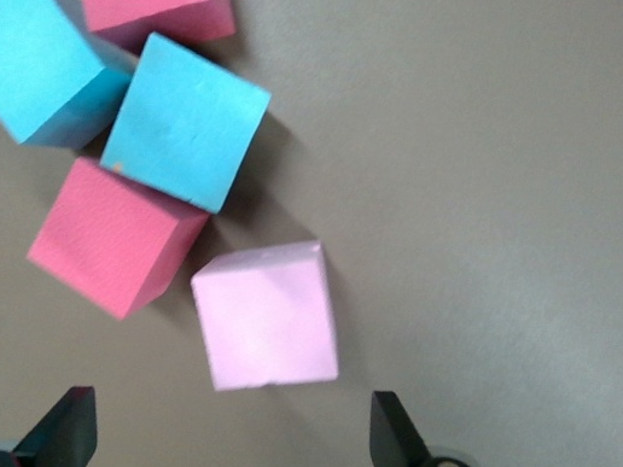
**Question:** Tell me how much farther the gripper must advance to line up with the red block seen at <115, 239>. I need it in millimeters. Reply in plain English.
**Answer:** The approach-axis offset between the TCP and the red block seen at <115, 239> is 71mm.

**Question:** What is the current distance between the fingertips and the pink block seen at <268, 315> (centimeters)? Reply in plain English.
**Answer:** From the end effector fingertips to the pink block seen at <268, 315> it is 6.6cm.

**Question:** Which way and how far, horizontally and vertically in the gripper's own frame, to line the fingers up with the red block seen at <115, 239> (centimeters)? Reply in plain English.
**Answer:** The alignment correction needed for the red block seen at <115, 239> in the gripper's frame is 6.3cm left and 5.6cm up.

